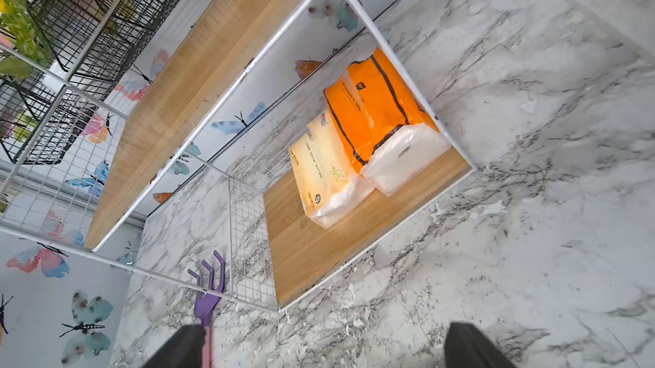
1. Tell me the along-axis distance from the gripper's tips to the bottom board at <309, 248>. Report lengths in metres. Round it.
Approximately 0.28m.
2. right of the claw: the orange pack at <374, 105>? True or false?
True.
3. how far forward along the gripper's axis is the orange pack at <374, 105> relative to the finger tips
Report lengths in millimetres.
Something like 278mm.
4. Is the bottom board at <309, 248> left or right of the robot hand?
Left, as far as I can tell.
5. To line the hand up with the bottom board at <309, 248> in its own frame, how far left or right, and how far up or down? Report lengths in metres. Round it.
Go 0.01m to the left and 0.20m down.
